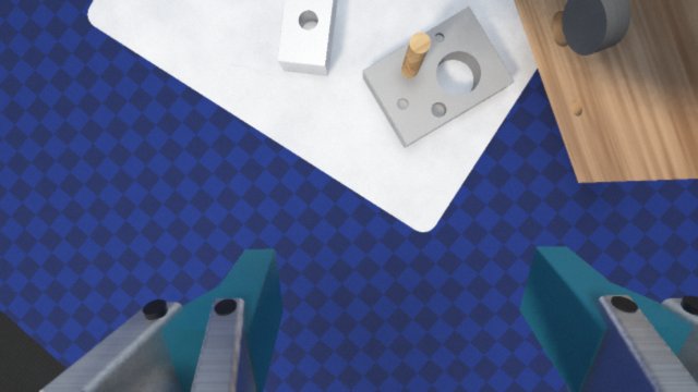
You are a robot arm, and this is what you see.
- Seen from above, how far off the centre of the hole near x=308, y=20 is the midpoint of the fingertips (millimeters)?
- ~163 mm
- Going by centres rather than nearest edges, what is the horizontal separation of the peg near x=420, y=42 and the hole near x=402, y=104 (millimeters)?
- ~27 mm
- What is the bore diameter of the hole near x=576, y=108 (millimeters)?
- ~12 mm
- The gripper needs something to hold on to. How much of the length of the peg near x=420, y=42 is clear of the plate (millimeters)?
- ~48 mm
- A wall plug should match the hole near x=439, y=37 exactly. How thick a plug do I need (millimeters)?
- ~7 mm
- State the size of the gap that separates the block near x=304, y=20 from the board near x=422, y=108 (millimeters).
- ~28 mm
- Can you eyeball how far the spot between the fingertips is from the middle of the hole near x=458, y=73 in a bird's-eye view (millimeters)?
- ~130 mm
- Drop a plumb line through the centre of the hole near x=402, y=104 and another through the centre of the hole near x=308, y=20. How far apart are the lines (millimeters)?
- ~94 mm
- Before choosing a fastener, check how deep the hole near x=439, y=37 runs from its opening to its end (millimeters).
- ~4 mm
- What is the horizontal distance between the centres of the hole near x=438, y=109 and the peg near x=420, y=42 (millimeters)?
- ~38 mm
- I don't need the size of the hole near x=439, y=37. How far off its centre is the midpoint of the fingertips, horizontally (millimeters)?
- ~149 mm
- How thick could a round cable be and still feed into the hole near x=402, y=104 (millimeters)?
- ~9 mm
